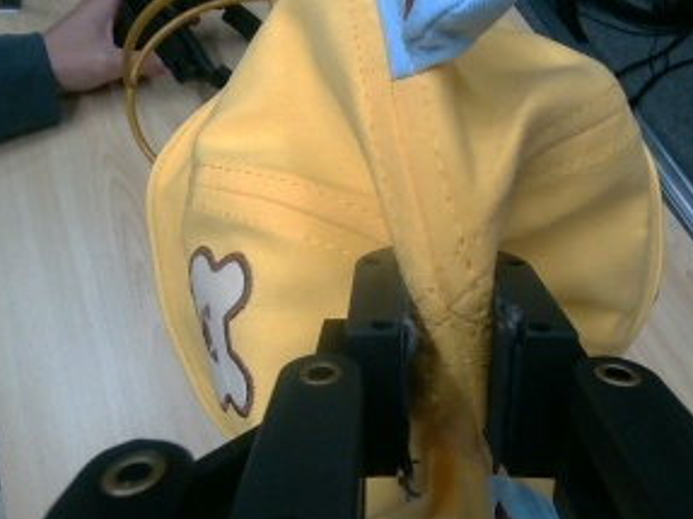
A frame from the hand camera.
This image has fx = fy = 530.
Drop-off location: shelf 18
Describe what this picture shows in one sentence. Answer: A black two-jaw gripper pinches a yellow fabric hat with a bone-shaped patch above a light wooden surface, with a person's hand and some cables in the background.
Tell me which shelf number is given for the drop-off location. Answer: The drop-off location is shelf 18.
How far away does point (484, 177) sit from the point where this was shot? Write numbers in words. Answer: ninety-three millimetres
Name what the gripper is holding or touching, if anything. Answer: A yellow fabric hat.
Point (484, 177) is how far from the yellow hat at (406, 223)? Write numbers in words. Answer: seventeen millimetres
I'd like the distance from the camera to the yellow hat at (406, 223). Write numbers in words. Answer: ninety millimetres
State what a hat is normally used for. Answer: Covering the head and shading it from the sun.
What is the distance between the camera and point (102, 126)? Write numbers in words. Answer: five hundred six millimetres
